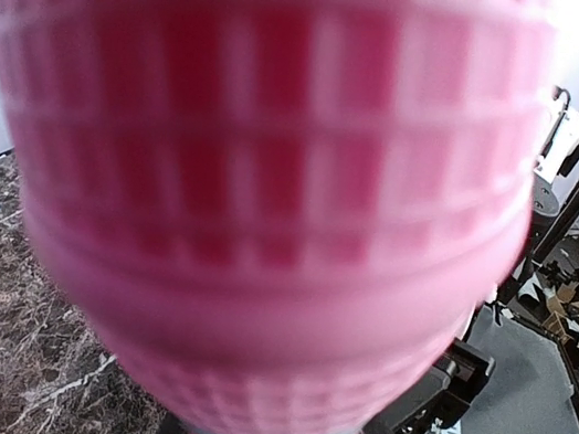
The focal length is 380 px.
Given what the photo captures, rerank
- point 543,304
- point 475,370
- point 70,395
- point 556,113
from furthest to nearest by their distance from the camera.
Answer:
point 543,304, point 556,113, point 70,395, point 475,370

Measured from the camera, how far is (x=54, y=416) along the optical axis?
0.871ft

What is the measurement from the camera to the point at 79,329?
0.354 meters

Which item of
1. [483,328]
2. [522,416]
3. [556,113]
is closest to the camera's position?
[556,113]

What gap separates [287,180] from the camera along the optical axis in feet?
0.125

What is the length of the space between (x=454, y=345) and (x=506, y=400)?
53.4 centimetres

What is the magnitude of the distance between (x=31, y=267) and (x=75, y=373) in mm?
153

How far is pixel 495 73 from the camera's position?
3.6cm

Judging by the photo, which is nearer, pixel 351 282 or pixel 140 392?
pixel 351 282

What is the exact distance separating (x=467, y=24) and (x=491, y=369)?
19.5 centimetres

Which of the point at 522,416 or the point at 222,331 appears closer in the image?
the point at 222,331

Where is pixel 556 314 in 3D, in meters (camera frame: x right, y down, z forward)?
(2.288, 0.845, 2.628)

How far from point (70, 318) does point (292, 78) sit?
0.421m

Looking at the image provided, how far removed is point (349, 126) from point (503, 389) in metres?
0.728

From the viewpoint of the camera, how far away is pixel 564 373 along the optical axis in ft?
2.265

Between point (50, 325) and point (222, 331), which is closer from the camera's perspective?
point (222, 331)

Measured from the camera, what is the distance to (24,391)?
0.268 metres

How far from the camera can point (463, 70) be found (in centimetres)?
3.5

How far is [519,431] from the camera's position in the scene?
1.597 feet

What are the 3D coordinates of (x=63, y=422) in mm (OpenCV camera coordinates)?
(-200, 190, 266)

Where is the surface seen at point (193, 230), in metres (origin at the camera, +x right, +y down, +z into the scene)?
(-0.010, 0.001, 0.041)

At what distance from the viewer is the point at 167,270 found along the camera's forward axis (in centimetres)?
4.3

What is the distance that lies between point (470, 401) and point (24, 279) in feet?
1.466
